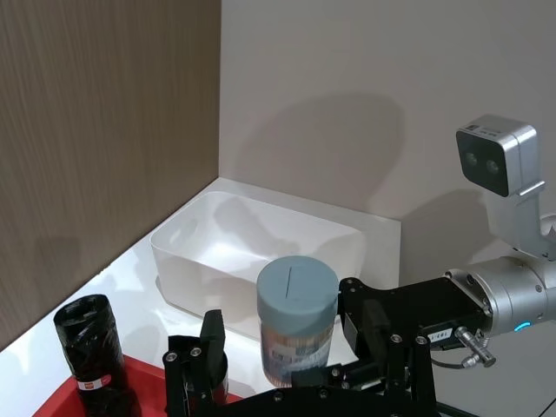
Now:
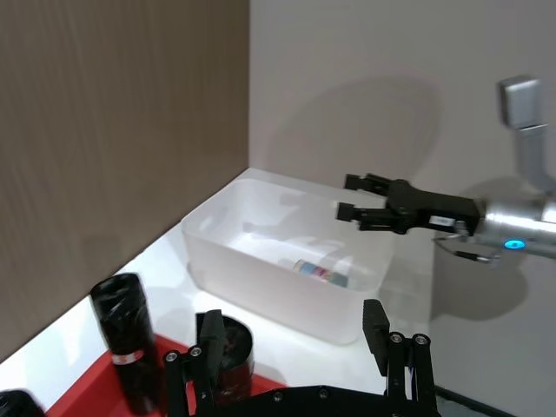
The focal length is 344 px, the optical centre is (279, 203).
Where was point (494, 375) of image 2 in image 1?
[454, 378]
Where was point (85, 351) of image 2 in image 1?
[44, 375]
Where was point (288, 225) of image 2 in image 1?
[259, 237]
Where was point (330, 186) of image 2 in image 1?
[301, 197]
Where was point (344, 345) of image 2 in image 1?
hidden
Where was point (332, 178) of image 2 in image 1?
[302, 189]
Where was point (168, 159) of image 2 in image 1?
[137, 170]
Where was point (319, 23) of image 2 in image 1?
[290, 38]
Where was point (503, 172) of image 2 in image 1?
[462, 186]
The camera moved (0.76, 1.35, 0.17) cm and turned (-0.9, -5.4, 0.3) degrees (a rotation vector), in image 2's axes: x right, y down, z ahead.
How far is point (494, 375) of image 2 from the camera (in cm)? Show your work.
Same point in image 1: (454, 378)
Lens distortion: small
With the camera's turn undone = (454, 378) rotated by (0.9, 5.4, -0.3) degrees = (496, 380)
Shift in y = 380 - 375 = 5 px, too small to triangulate
Depth by eye ~ 95.5 cm
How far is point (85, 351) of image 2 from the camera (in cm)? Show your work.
Same point in image 1: (44, 375)
Lens distortion: small
With the camera's turn undone = (44, 375) rotated by (0.9, 5.4, -0.3) degrees = (91, 360)
Shift in y = 360 - 351 = 9 px, too small to triangulate
Depth by eye ~ 45.4 cm
